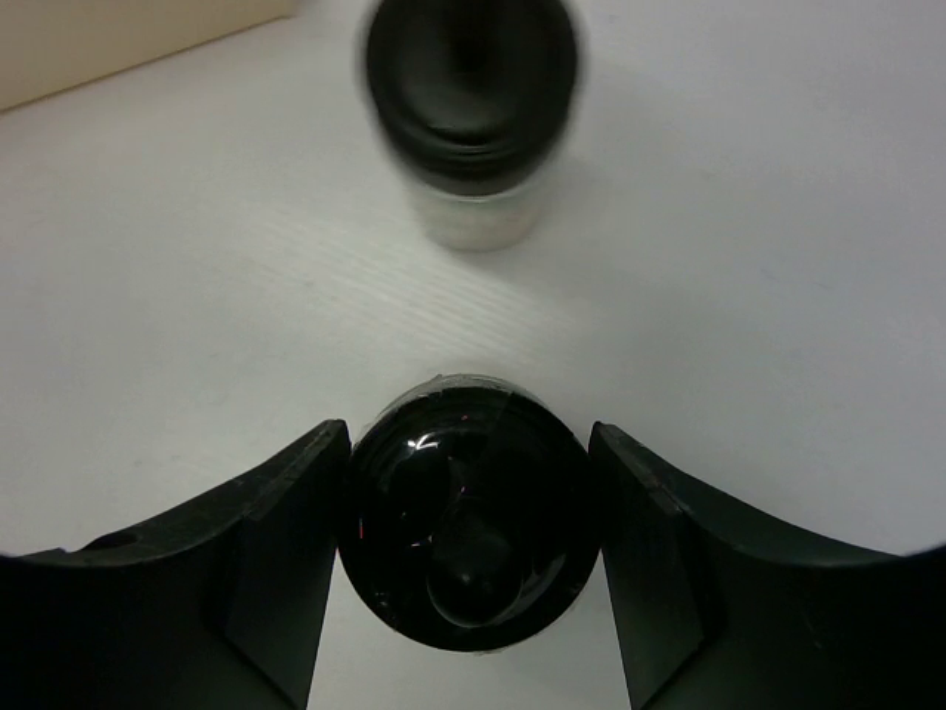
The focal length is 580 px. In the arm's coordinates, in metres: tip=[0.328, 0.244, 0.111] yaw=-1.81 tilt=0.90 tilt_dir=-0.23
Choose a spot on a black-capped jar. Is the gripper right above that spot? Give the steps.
Black-capped jar: at (470, 540)
Going straight down, the gripper lands at: (468, 434)
Error right in the image ≈ 0.002 m
Error up in the image ≈ -0.015 m
Image right, in the arm's axes = (cos(yaw), sin(yaw)) = (cos(-1.81), sin(-1.81)) = (-0.237, -0.972)
Image up, in the arm's axes = (-sin(yaw), cos(yaw)) = (0.972, -0.237)
Move = error right × image right + error up × image up = 0.002 × (-0.237, -0.972) + (-0.015) × (0.972, -0.237) = (-0.015, 0.002) m
Goal = tip + move = (0.328, 0.244) + (-0.015, 0.002) = (0.313, 0.246) m
Distance to move = √((-0.015)² + 0.002²) = 0.015 m
Lined up (within 0.02 m)? 0.015 < 0.02, so yes
